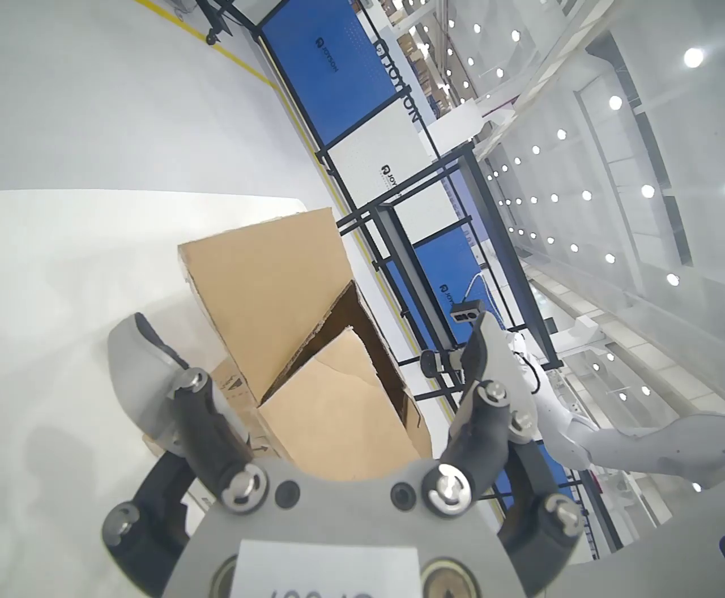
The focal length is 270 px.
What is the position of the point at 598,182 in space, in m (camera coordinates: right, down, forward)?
(4.136, -1.990, 4.154)

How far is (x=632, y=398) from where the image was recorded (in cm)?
412.5

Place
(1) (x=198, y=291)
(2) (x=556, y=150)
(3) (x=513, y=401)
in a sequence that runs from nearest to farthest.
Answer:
(3) (x=513, y=401)
(1) (x=198, y=291)
(2) (x=556, y=150)

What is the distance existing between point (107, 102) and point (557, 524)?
1708mm

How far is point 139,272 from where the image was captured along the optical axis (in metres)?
0.31

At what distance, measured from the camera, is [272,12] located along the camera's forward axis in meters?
2.67

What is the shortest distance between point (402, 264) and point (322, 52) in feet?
9.80

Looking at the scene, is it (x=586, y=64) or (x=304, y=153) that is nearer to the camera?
(x=304, y=153)

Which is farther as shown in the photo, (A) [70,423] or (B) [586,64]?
(B) [586,64]

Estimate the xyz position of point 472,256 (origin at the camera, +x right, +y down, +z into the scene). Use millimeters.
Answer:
(1353, -507, 2878)

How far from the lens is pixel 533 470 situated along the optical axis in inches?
2.84

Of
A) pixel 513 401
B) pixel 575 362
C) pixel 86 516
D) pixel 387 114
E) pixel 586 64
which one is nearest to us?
pixel 513 401

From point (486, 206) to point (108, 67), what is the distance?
1723 millimetres

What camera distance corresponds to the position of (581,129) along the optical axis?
3.96 m

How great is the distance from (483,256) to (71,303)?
3215mm

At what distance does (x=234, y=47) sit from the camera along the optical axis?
229.9 centimetres

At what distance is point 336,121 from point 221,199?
2.90 meters

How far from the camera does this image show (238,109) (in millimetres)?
1967

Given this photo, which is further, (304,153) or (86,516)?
(304,153)

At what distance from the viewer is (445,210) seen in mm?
2829

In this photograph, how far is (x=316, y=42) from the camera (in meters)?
2.63

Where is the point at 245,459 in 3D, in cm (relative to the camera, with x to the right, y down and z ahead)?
(-2.5, 3.9, 6.7)

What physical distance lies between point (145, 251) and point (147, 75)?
1.67 m
